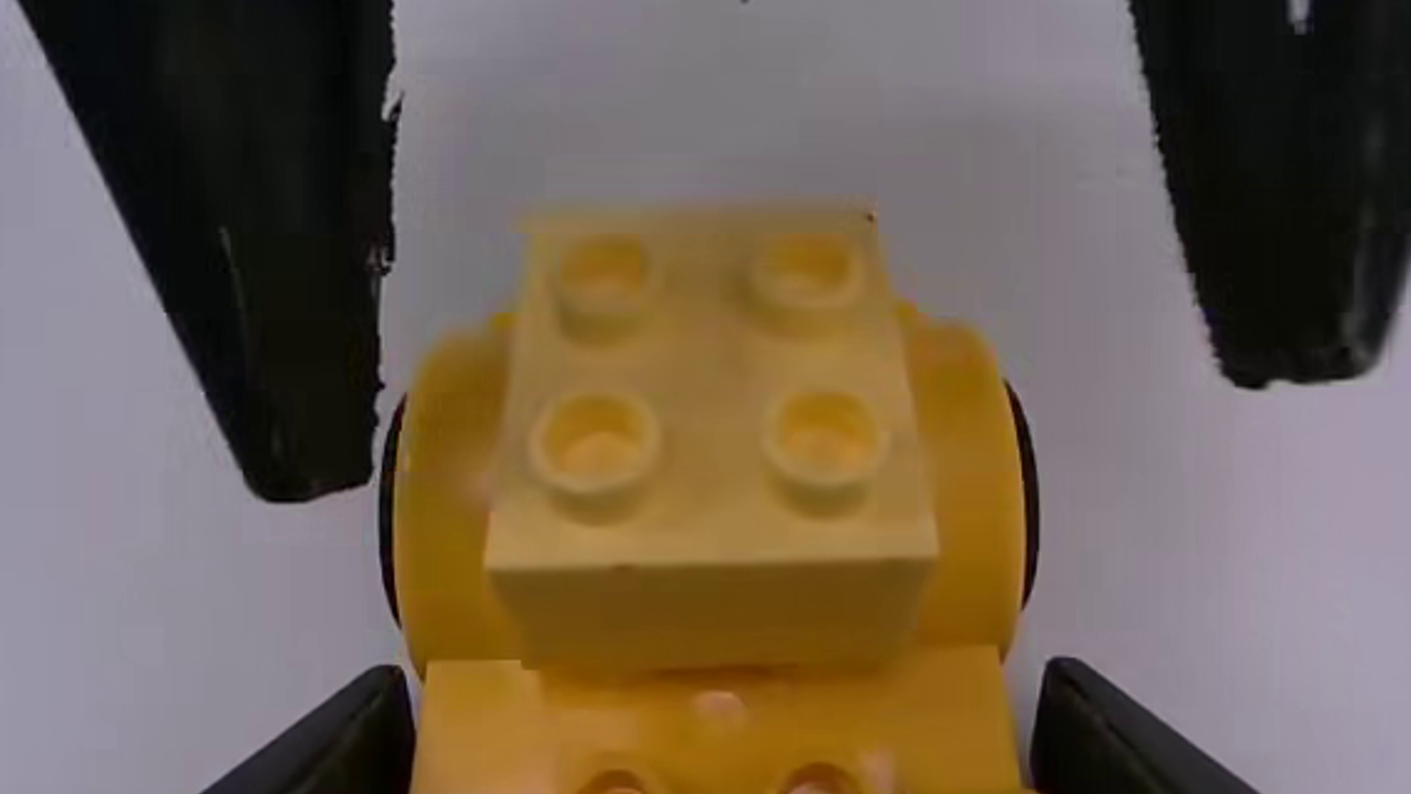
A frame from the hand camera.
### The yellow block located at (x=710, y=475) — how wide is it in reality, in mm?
About 31 mm.

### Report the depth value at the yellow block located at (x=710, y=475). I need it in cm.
About 7.1 cm.

